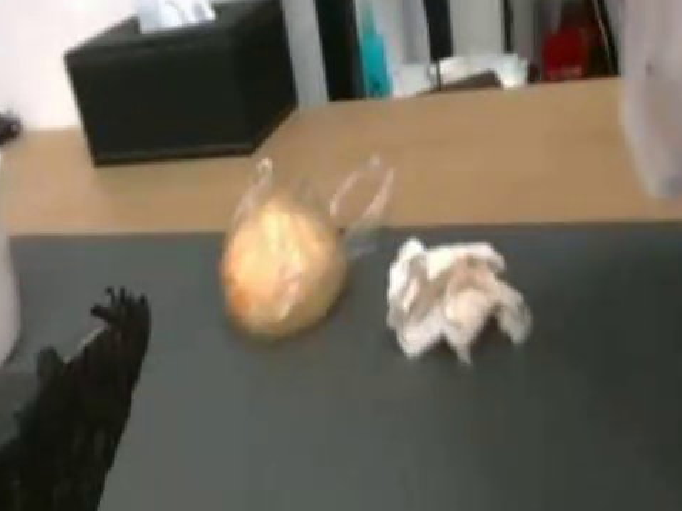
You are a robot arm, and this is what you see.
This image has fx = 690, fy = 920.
1. Is the distance from the camera to the spot at pixel (289, 399) greater than the distance to the spot at pixel (3, 19)? Write 1 for yes and 0 for no.
0
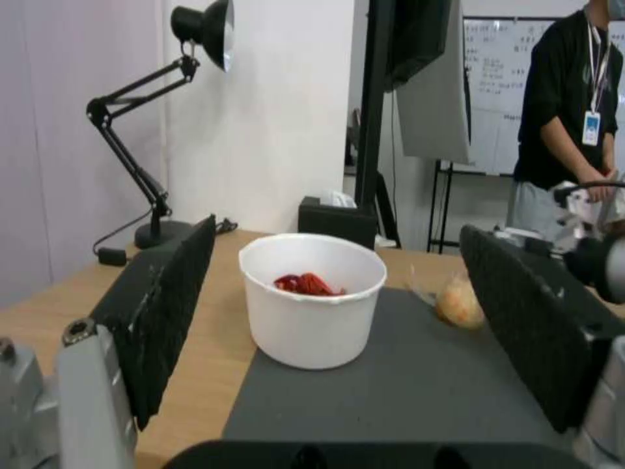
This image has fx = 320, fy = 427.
2. Is the distance from the camera to the spot at pixel (573, 369) greater than the distance to the spot at pixel (308, 278)? Write 1 for yes and 0 for no.
0
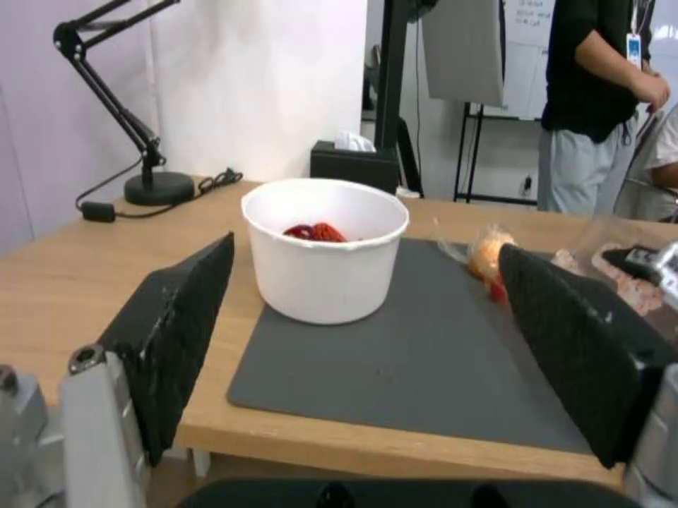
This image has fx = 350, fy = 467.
3. Is the distance from the camera to the spot at pixel (640, 396) greater than the distance to the spot at pixel (563, 360)? Write 1 for yes and 0 for no.
0
